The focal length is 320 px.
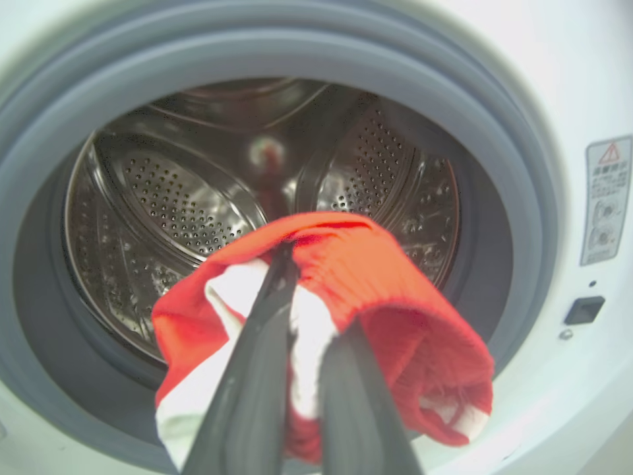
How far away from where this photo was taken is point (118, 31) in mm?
110

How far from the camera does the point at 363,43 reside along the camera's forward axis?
4.79 inches

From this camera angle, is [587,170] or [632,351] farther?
[632,351]

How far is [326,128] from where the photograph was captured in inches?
20.48

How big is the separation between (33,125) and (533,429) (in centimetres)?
39.3

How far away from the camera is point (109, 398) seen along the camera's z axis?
23.9cm

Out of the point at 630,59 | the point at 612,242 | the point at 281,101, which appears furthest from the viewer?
the point at 281,101

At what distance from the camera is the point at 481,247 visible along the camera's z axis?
0.23m

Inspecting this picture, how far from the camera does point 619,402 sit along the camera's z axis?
0.863 feet

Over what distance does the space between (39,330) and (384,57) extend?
24.1 centimetres

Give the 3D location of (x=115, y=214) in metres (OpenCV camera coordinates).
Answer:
(-0.326, -0.038, 0.517)

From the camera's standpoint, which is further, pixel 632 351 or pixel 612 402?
pixel 612 402

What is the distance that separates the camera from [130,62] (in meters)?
0.12

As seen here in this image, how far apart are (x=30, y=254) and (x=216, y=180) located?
37.4cm

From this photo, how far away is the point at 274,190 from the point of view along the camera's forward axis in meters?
0.55

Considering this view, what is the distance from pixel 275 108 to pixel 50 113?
39.7 centimetres

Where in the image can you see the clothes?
(364, 276)

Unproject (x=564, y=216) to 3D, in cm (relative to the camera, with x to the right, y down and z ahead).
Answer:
(13.9, -1.2, 18.2)
